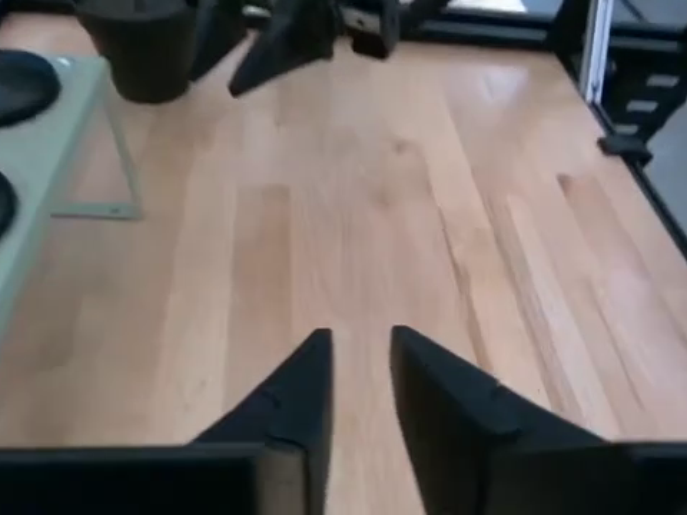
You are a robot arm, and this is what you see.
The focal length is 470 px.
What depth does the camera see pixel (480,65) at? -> 643 millimeters
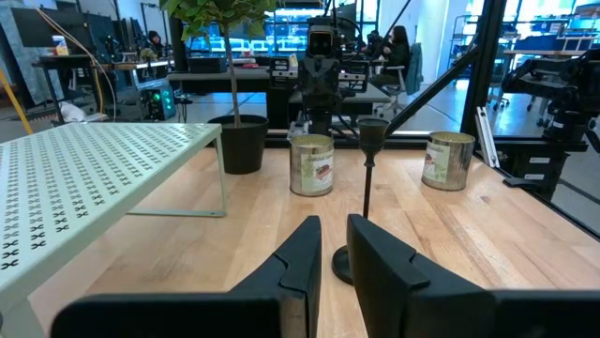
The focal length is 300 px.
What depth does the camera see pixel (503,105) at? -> 4568 millimeters
